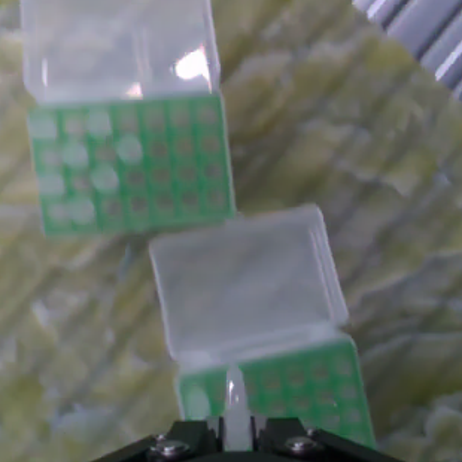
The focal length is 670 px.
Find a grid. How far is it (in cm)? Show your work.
Location: (130, 157)
Endpoints: (37, 173), (228, 158)
Span in the image = √((228 − 37)² + (173 − 158)²) = 192 px
Physical span ≈ 12.0 cm
Distance = focal length × physical span ÷ span in the image = 670 × 12.0 ÷ 192 = 41.9 cm
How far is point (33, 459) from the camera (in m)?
0.577
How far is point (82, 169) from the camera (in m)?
0.422
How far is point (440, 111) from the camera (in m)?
0.581
